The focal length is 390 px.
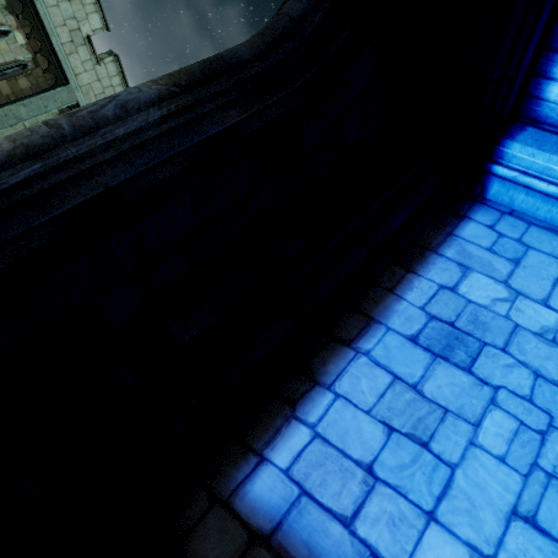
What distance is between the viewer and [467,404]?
8.25 ft

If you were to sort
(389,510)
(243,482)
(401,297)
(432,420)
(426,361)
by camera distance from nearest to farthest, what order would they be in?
(389,510) < (243,482) < (432,420) < (426,361) < (401,297)

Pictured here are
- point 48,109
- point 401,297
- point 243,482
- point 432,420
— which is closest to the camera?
point 243,482

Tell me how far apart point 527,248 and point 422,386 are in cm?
193

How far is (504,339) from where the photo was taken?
285 centimetres

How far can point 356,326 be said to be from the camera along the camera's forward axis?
303 cm

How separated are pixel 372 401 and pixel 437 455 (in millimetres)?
530

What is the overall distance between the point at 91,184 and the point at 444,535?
2505 millimetres

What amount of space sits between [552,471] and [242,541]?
191 cm

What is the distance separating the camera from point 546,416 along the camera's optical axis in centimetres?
241

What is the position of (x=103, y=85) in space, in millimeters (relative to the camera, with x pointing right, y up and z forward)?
(-6504, 7236, 16425)

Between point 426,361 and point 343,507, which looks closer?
point 343,507

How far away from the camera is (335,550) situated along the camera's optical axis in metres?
2.01

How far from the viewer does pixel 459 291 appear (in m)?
3.21

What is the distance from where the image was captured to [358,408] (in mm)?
2564

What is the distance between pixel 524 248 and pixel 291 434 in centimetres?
281

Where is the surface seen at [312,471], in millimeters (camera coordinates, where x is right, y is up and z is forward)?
(212, -1186, 2297)

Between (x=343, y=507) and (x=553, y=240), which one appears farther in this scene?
(x=553, y=240)

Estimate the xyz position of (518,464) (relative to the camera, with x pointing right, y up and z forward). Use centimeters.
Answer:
(150, -116, 222)

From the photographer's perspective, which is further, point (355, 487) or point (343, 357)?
point (343, 357)

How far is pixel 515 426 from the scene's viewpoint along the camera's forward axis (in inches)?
93.8

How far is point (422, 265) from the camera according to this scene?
136 inches

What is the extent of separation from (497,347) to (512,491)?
1.05m
